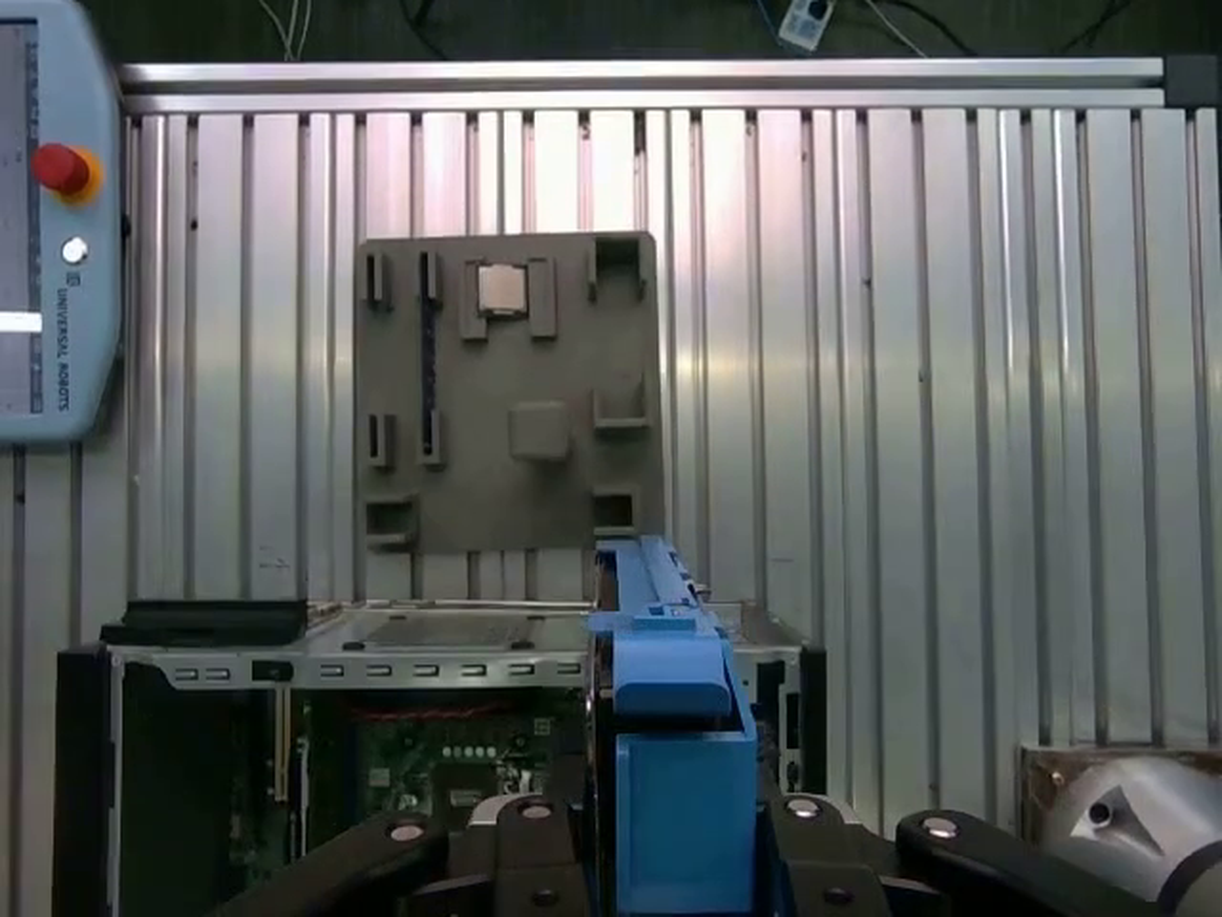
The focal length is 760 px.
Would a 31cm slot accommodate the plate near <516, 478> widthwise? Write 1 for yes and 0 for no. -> 1
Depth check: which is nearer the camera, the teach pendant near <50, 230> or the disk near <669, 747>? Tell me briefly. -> That would be the disk.
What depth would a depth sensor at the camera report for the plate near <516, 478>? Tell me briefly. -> The camera is 52cm from the plate near <516, 478>.
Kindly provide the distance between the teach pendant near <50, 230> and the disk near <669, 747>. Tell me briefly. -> Estimated: 57cm.
